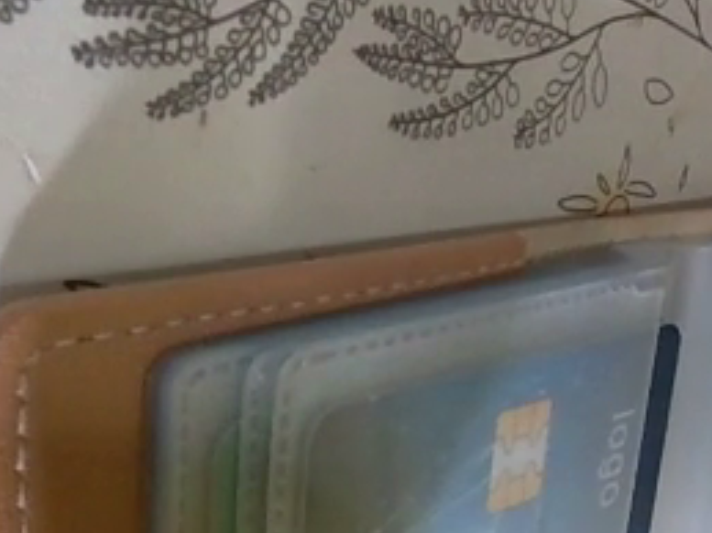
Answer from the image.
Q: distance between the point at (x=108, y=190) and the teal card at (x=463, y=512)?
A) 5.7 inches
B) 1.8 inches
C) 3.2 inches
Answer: B
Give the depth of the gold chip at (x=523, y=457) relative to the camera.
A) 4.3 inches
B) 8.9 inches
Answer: A
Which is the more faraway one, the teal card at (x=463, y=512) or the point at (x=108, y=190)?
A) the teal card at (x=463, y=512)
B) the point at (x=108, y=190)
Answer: A
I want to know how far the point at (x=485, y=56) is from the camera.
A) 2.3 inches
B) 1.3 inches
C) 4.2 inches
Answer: C
